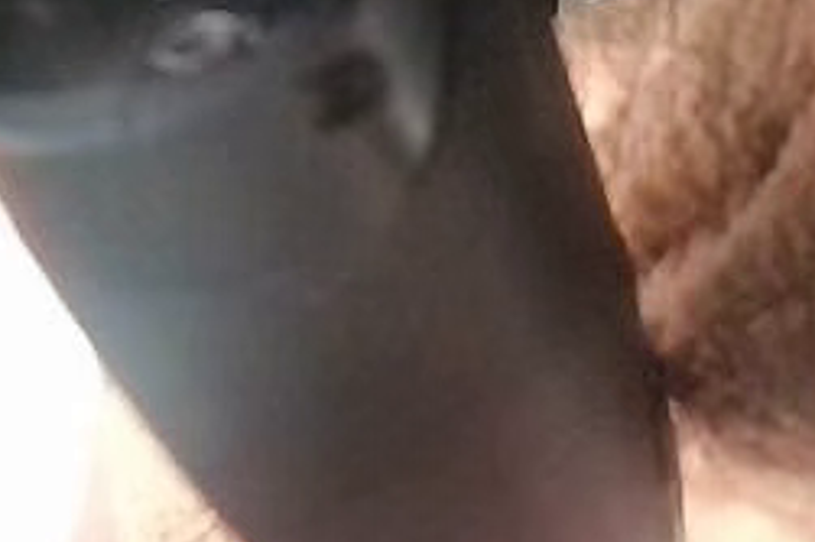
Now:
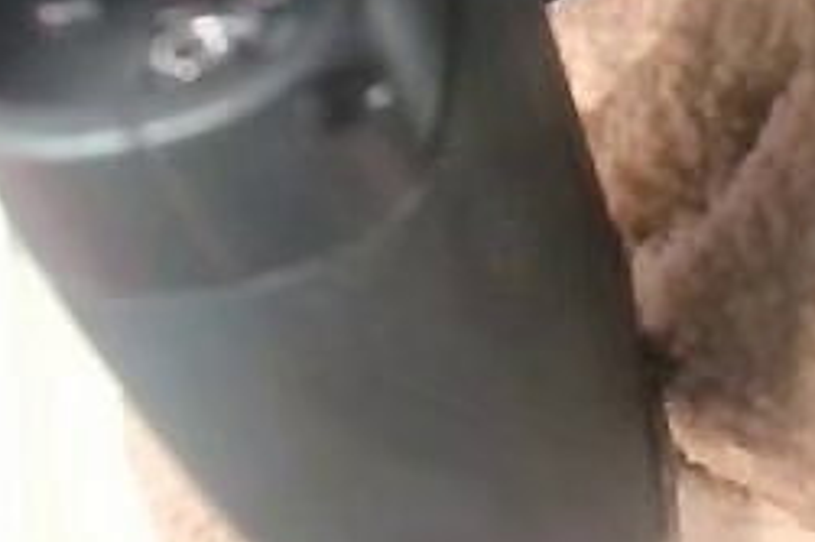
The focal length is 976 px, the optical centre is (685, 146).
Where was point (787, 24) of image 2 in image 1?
moved
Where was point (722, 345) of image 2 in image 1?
moved
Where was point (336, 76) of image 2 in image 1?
on the gripper
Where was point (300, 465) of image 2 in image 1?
moved
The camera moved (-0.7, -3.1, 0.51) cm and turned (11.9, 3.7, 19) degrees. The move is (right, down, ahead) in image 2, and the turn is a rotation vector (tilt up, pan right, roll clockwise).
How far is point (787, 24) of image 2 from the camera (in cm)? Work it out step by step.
Same point in image 1: it moved, so can't triangulate
Depth by eye: about 7.5 cm
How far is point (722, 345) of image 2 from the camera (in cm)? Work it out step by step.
Same point in image 1: it moved, so can't triangulate
Depth by eye: about 7.8 cm
